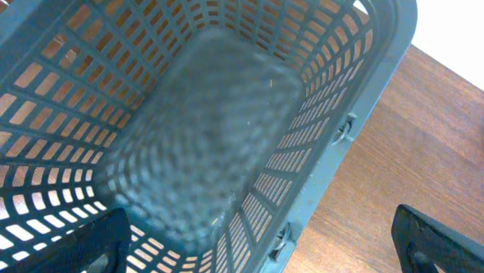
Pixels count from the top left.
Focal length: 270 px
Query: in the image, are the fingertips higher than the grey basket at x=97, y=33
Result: no
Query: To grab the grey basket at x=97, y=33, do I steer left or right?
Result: left
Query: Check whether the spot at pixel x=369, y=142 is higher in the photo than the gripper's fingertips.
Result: yes
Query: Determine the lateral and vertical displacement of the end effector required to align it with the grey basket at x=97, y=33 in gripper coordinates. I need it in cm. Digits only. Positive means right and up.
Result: -18.7, 3.6
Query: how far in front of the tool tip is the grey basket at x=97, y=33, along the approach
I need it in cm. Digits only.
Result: 24.2
